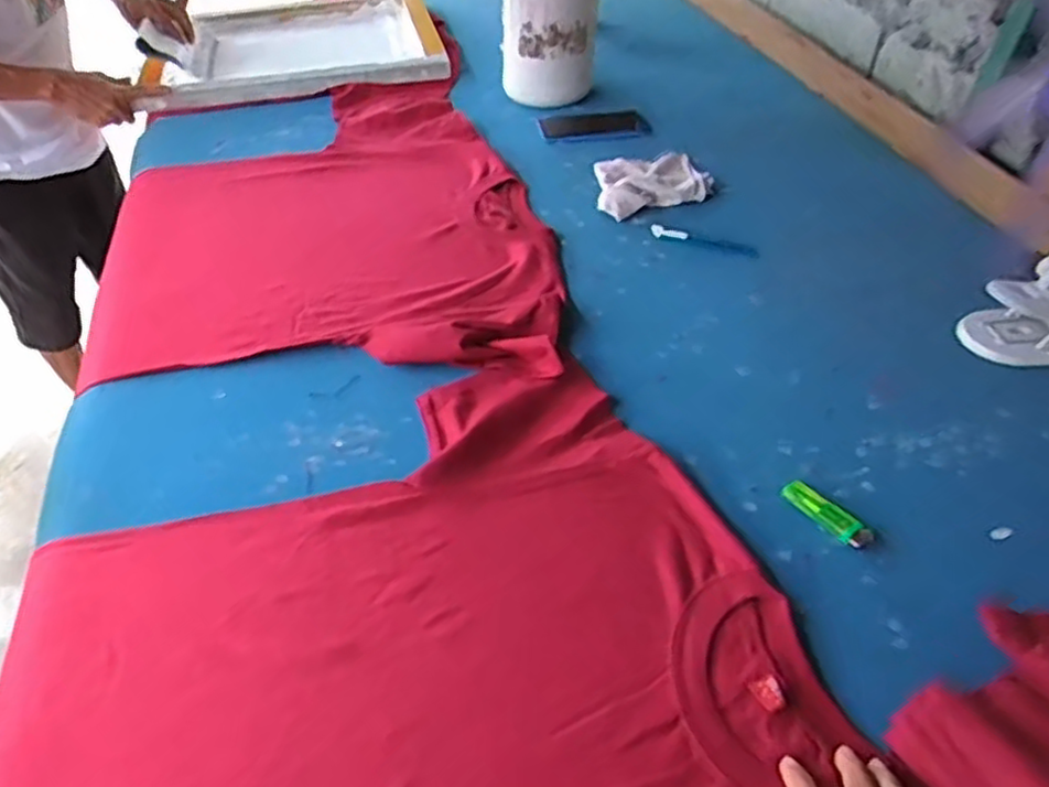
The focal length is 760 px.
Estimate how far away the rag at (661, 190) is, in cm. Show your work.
Edge pixels: (598, 194), (714, 180)
True size: about 16.7 cm
Size in the image = sqrt((714 - 598)^2 + (194 - 180)^2) = 117 px
Depth = focal length * true size / size in the image = 760 * 16.7 / 117 = 108.5 cm
